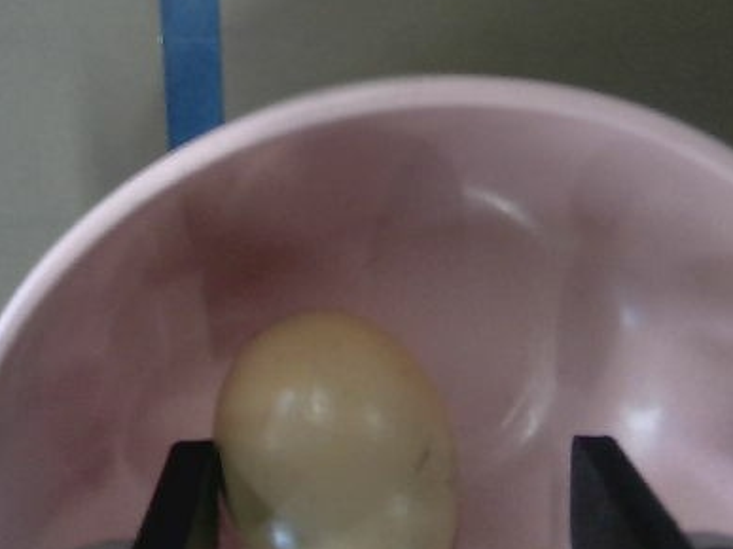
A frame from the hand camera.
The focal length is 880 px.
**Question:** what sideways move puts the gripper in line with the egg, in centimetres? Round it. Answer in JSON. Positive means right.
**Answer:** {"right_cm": -1}

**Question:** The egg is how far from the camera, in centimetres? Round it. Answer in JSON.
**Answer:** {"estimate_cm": 15}

